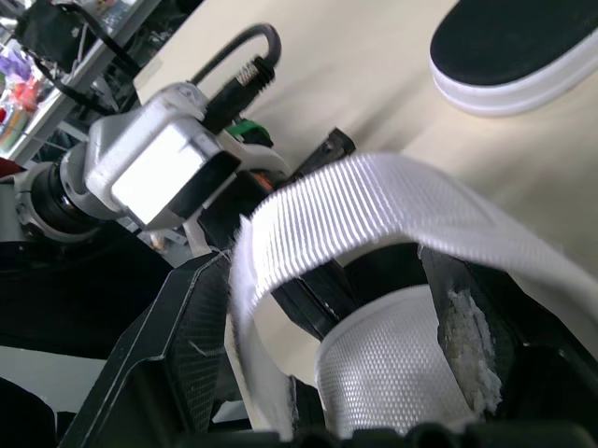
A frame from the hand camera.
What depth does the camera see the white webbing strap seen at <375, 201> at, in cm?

7.4

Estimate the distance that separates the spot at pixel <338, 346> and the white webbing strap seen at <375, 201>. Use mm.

61

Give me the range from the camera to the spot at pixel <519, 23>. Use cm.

17.5

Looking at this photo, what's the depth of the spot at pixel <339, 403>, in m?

0.104

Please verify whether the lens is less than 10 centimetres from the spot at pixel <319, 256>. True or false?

True.

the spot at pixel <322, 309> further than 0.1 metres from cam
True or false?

True.

